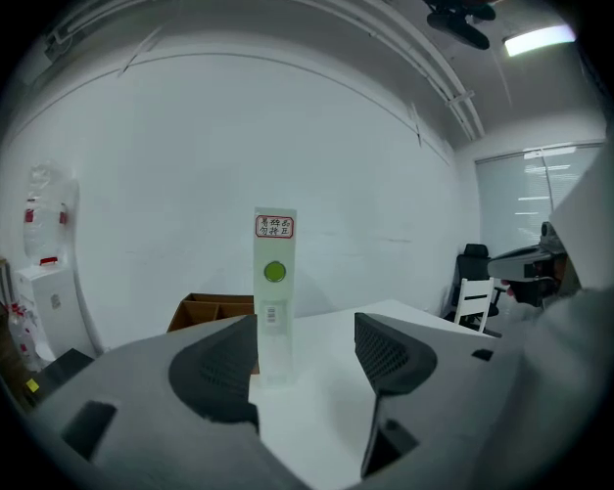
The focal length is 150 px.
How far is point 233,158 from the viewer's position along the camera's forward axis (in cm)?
51.5

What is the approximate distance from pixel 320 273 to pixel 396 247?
0.571m

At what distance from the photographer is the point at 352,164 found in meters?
0.736

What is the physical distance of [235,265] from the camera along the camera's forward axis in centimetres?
55.5

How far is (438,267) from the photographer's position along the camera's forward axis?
1.196 metres

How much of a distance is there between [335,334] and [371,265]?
1.730ft

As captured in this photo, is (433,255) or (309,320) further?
(433,255)

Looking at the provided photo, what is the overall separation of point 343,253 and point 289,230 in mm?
613

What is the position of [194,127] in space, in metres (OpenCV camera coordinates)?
(-0.474, -0.498, 0.430)

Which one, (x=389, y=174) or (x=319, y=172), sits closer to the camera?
(x=319, y=172)

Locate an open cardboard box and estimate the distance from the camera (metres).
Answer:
(212, 310), 0.291 metres

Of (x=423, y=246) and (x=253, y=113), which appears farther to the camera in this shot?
(x=423, y=246)

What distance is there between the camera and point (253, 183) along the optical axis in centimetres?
55.7

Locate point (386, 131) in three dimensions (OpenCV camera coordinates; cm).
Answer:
(56.9, -81.2, 82.8)

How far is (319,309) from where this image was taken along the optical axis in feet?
2.358

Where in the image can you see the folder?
(274,289)

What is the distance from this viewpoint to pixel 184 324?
0.813ft

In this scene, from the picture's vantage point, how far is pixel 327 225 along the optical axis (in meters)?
0.702

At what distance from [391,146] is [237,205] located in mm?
1070
